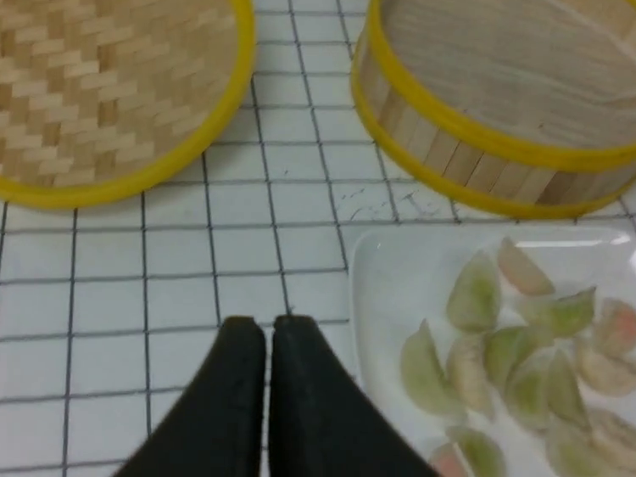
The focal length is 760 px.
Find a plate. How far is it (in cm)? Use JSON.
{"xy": [407, 261], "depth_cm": 54.4}
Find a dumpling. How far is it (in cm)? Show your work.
Position in the image: (475, 293)
Edge pixels: (453, 286), (500, 299)
Apparent size = √((500 − 453)² + (299 − 286)²) = 49 px
Physical size ≈ 3.3 cm
Distance = focal length × physical size ÷ apparent size = 760 × 3.3 ÷ 49 = 51.2 cm
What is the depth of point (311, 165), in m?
0.606
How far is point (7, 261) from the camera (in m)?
0.519
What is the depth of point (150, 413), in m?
0.465
